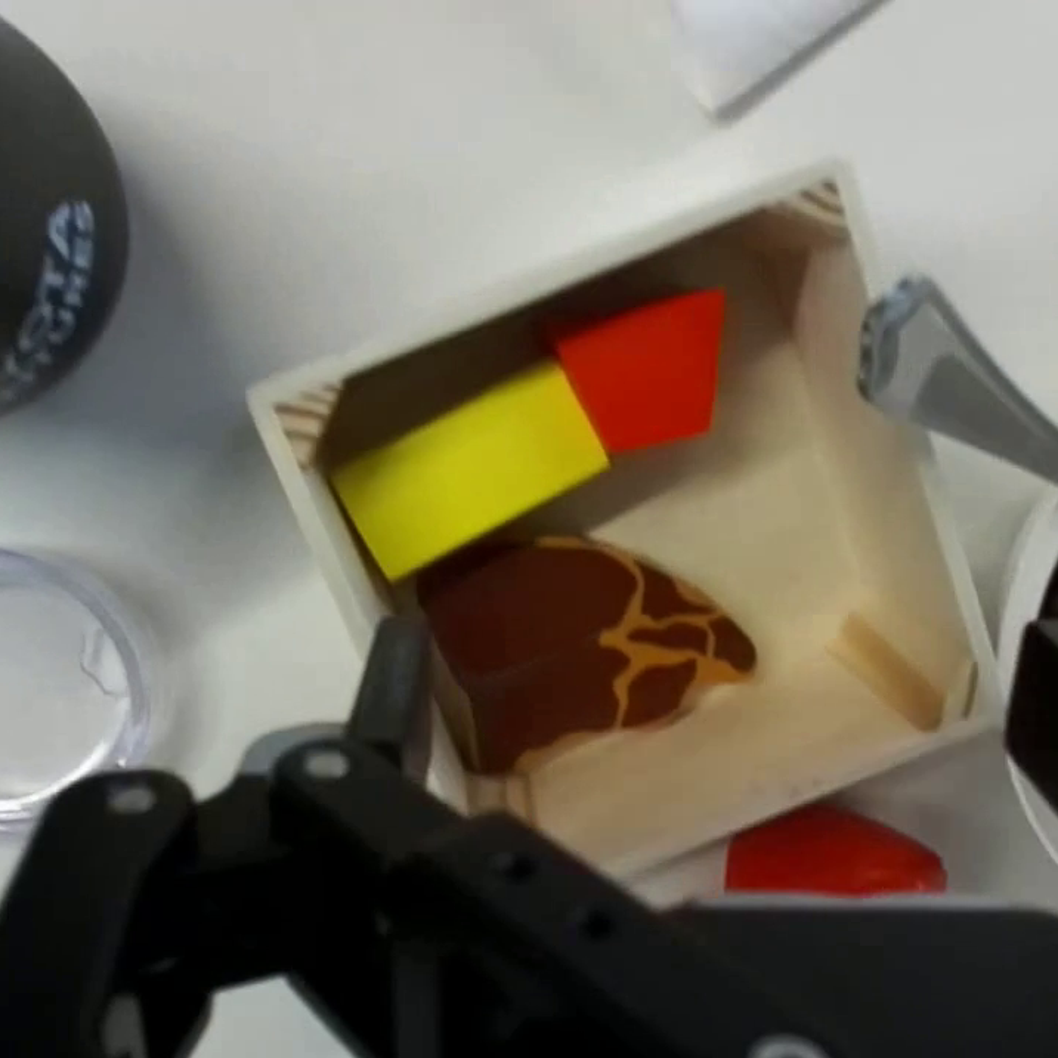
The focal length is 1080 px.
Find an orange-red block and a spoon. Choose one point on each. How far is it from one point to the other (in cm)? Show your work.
Orange-red block: pixel (649, 371), depth ~ 24.3 cm
Spoon: pixel (1014, 420), depth ~ 22.3 cm
Offset across the image ~ 7.3 cm
Depth offset = 24.3 - 22.3 = 2.0 cm
Total distance = sqrt(offset across the image**2 + depth offset**2) = sqrt(7.3**2 + 2.0**2) = 7.6 cm
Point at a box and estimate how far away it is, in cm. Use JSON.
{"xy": [758, 509], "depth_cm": 29.3}
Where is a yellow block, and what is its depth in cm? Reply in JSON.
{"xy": [475, 469], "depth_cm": 25.2}
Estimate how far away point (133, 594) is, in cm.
28.5
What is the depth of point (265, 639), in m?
0.291
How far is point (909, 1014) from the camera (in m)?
0.084
